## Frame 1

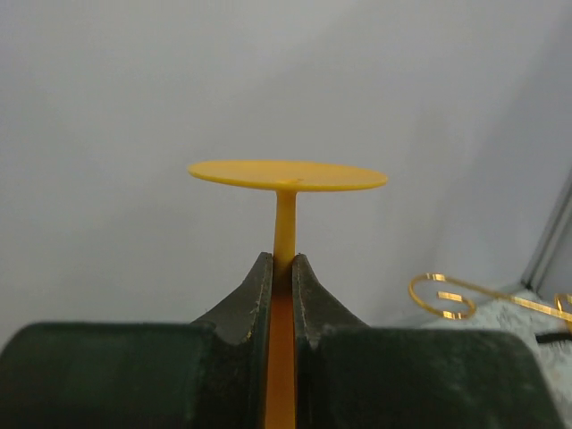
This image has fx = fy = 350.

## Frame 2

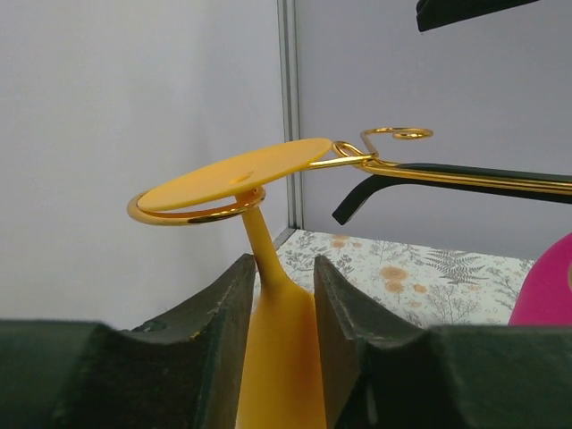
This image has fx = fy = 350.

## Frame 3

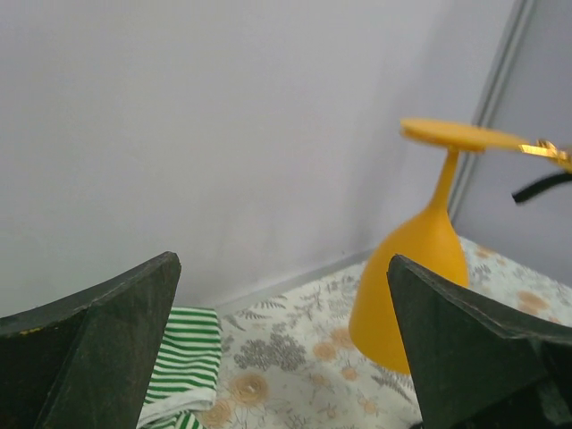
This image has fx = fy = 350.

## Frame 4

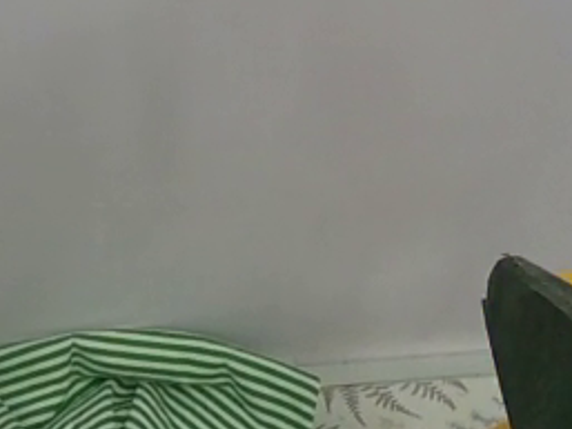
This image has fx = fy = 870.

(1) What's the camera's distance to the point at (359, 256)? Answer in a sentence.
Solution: I'd say 63.5 cm.
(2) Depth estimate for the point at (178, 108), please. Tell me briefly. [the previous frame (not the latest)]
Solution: Close to 33.2 cm.
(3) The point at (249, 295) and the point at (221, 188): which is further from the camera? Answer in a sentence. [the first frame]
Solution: The point at (221, 188) is more distant.
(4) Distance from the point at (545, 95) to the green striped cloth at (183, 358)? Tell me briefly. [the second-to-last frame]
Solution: 78.6 cm or so.
